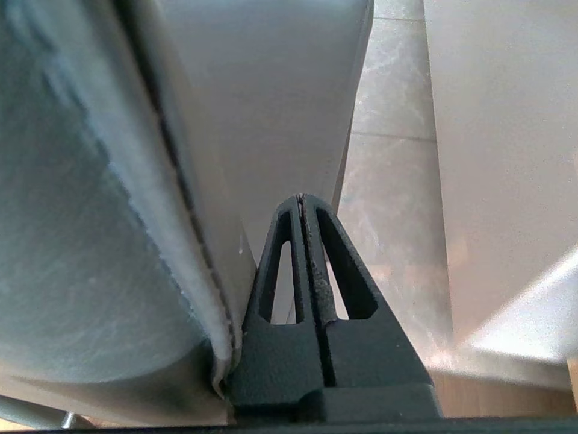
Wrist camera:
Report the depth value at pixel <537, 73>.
Somewhere near 57.4 cm.
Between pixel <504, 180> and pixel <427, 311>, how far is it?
roughly 30.2 cm
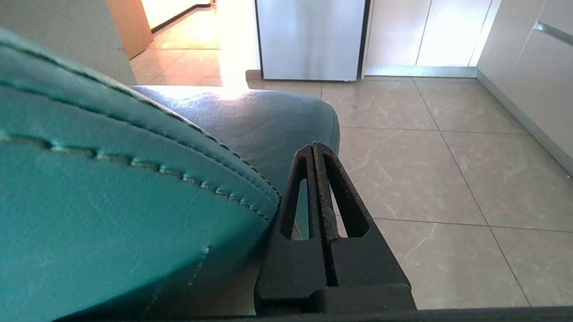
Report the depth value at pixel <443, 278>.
Somewhere near 87.4 cm.
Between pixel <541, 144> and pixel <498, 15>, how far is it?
roughly 83.2 cm
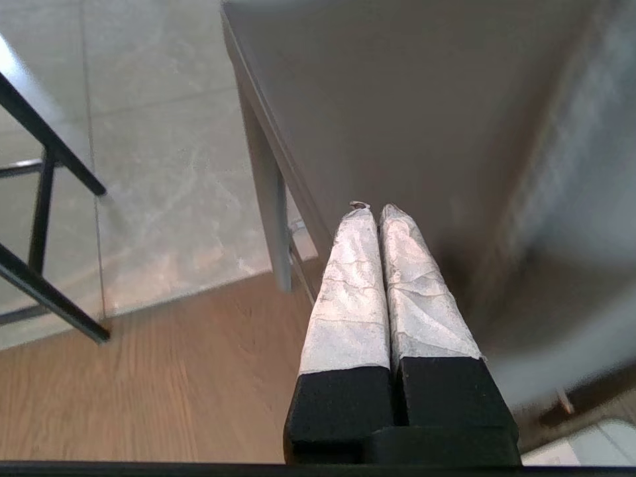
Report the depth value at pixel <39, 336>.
Somewhere near 85.0 cm.
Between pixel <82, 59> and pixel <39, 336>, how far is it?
roughly 90.2 cm
